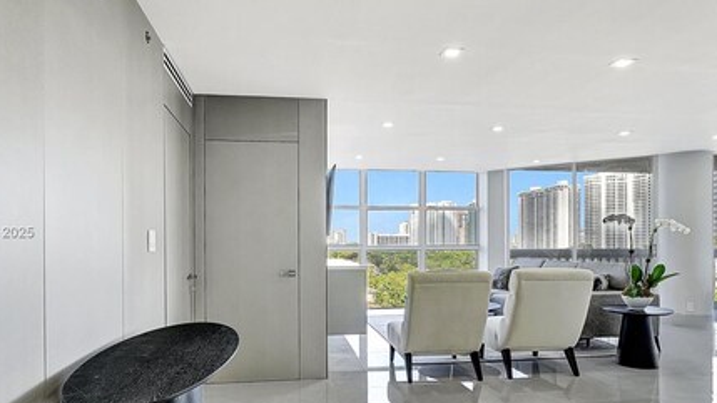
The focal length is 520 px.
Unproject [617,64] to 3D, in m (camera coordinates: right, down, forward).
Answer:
(1.73, -0.91, 3.58)

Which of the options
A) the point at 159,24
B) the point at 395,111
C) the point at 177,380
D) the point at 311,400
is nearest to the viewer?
the point at 177,380

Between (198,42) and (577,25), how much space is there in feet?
7.07

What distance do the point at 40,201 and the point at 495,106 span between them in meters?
4.00

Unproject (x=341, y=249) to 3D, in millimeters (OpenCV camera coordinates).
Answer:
(-292, 849, 9049)

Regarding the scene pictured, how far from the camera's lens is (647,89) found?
423 cm

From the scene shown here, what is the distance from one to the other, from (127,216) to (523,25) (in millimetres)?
2253

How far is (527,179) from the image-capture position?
29.7ft

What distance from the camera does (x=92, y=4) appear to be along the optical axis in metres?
2.01

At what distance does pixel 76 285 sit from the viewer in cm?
178

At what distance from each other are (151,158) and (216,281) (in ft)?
5.97

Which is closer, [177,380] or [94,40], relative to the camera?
[177,380]

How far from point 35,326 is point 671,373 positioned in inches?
192

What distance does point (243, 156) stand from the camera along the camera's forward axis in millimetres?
4402

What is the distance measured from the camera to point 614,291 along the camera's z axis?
571 cm

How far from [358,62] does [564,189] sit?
20.7 feet

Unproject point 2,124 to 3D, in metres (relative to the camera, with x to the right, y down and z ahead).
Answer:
(-0.91, -0.19, 1.35)

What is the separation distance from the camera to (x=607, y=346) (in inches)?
225

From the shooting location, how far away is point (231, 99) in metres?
4.43

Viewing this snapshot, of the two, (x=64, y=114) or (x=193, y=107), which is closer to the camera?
(x=64, y=114)

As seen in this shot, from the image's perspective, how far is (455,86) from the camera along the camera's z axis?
13.5 feet

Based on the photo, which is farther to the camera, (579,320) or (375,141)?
(375,141)

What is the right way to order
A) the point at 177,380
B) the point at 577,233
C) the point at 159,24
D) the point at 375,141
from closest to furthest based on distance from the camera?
1. the point at 177,380
2. the point at 159,24
3. the point at 375,141
4. the point at 577,233
